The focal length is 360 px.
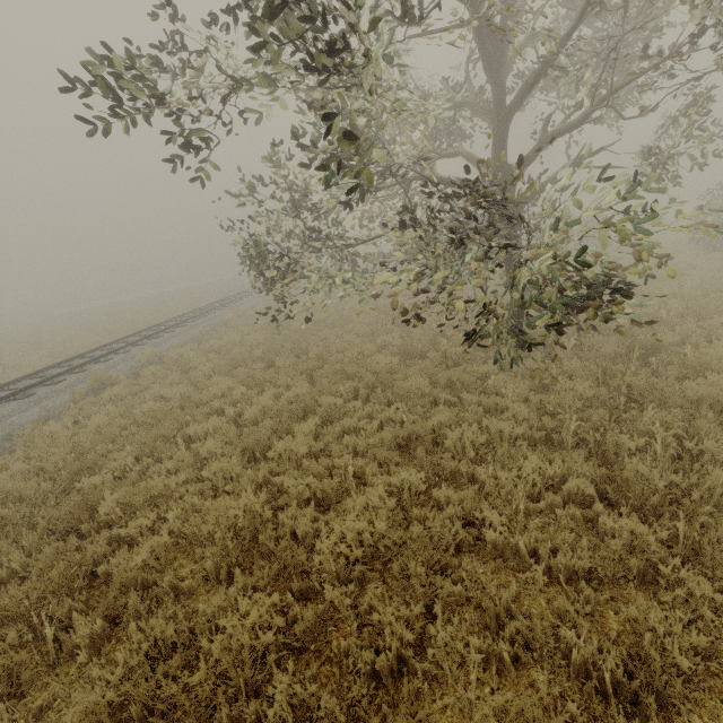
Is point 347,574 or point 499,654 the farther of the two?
point 347,574

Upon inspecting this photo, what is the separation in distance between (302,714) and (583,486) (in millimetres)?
3918

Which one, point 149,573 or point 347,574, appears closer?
point 347,574

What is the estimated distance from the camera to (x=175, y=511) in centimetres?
535

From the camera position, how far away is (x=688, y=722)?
8.70ft

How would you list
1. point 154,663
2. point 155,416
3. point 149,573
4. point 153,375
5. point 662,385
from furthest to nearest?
point 153,375, point 155,416, point 662,385, point 149,573, point 154,663

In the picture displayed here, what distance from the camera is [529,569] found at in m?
3.93

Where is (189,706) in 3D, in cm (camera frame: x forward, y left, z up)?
(289, 138, -276)

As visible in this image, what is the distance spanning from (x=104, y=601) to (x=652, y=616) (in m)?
5.18

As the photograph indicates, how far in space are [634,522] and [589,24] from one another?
13761 mm

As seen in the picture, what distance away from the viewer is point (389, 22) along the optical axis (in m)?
4.68

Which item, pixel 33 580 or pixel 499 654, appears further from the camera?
pixel 33 580

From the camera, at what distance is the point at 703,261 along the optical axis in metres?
15.7

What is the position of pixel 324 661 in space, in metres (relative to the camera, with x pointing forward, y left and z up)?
(3.41, 0.35, -2.83)

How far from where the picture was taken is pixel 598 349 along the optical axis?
342 inches

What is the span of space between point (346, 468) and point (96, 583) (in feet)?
11.7

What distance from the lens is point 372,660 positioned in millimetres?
3133

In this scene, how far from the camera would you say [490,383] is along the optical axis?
7754mm

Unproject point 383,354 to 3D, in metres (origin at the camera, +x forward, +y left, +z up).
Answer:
(11.01, -0.67, 0.22)

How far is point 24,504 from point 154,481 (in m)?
1.84

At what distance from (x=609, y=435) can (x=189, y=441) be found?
7769 millimetres

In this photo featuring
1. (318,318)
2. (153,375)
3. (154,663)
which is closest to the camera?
(154,663)
